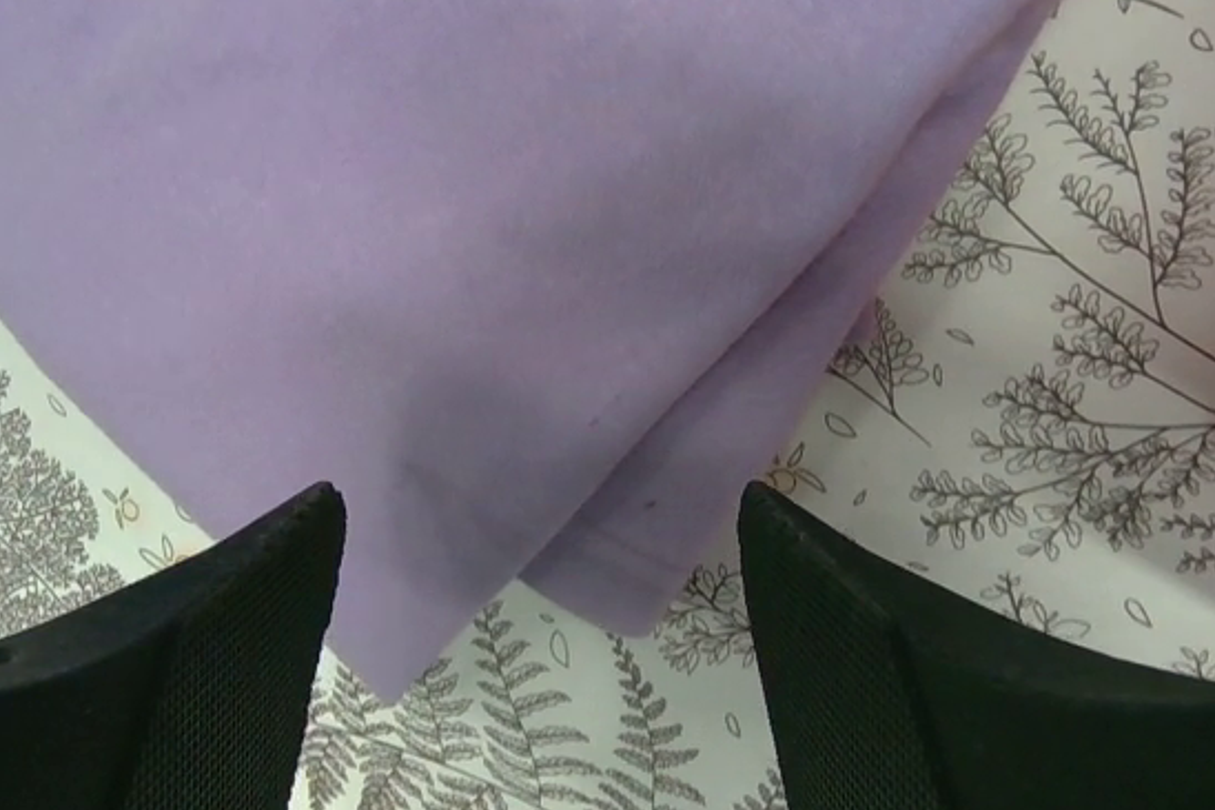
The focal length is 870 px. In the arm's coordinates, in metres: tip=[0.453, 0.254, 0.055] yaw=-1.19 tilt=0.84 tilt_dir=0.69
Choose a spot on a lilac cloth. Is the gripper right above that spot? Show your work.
Lilac cloth: at (468, 185)
Going straight down, the gripper lands at: (584, 474)
Gap right in the image ~ -0.021 m
Gap up in the image ~ 0.057 m
Image right, in the arm's axes = (cos(yaw), sin(yaw)) = (cos(-1.19), sin(-1.19)) = (0.372, -0.928)
Image up, in the arm's axes = (-sin(yaw), cos(yaw)) = (0.928, 0.372)
Move = gap right * image right + gap up * image up = -0.021 * (0.372, -0.928) + 0.057 * (0.928, 0.372) = (0.045, 0.041) m
Goal = tip + move = (0.453, 0.254) + (0.045, 0.041) = (0.498, 0.295) m
Length of the move = sqrt(0.045**2 + 0.041**2) = 0.061 m
Lined up (within 0.02 m)? 0.061 >= 0.02, so no
